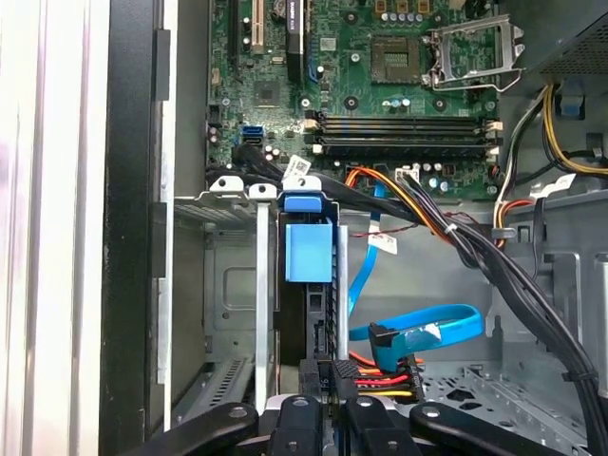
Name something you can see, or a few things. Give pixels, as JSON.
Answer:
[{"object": "light blue data cable", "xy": [418, 328]}]

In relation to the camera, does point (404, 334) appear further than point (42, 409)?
No

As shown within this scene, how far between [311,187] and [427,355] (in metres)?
0.23

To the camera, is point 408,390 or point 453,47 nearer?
point 408,390

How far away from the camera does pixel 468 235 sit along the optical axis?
0.841 feet

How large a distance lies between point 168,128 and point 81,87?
0.24 m

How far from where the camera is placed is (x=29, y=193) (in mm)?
330

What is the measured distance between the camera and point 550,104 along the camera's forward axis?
11.71 inches

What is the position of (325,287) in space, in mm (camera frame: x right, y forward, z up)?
(11, 175, -25)

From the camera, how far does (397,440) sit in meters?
0.09

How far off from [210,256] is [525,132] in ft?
0.96

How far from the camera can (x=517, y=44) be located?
11.56 inches

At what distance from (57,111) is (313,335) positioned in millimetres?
317

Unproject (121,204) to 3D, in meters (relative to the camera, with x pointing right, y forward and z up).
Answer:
(-0.074, 0.154, 0.011)

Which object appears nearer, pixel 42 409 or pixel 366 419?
pixel 366 419

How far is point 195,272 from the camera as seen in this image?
289 mm

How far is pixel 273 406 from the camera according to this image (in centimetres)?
11.5

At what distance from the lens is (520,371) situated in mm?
290
